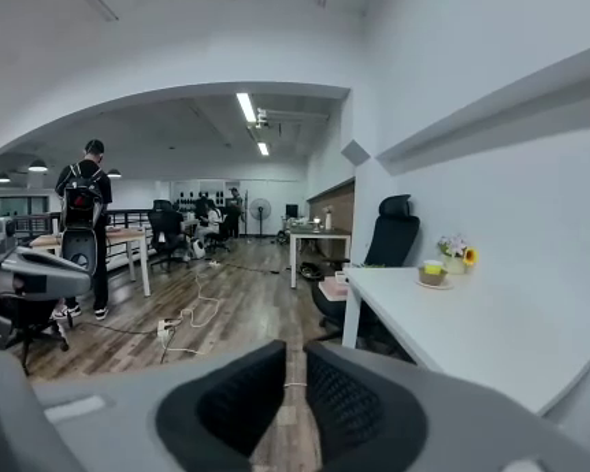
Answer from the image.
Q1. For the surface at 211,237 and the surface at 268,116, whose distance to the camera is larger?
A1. The surface at 211,237 sits farther back.

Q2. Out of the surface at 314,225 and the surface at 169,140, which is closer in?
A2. The closer one is the surface at 314,225.

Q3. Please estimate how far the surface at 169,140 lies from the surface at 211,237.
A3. Close to 316 cm.

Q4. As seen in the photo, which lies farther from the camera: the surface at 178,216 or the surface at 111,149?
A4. The surface at 111,149 lies farther out.

